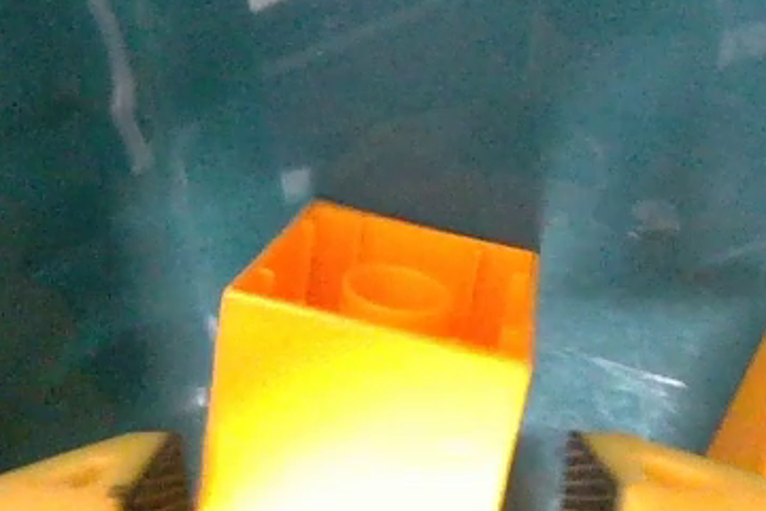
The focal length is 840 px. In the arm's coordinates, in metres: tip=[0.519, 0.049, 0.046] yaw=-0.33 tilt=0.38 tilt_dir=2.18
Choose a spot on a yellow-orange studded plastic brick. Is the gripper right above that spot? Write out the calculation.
Yellow-orange studded plastic brick: pixel (367, 416)
Where the gripper would land: (376, 474)
Offset right in the picture ≈ 0.000 m
Offset up in the picture ≈ 0.009 m
Picture right, in the arm's axes = (cos(yaw), sin(yaw)) = (cos(-0.33), sin(-0.33)) = (0.946, -0.324)
Picture up, in the arm's axes = (-sin(yaw), cos(yaw)) = (0.324, 0.946)
Move = offset right × picture right + offset up × picture up = 0.000 × (0.946, -0.324) + 0.009 × (0.324, 0.946) = (0.003, 0.009) m
Goal = tip + move = (0.519, 0.049) + (0.003, 0.009) = (0.522, 0.058) m
Distance to move = √(0.003² + 0.009²) = 0.009 m
Lined up (within 0.02 m)? 0.009 < 0.02, so yes
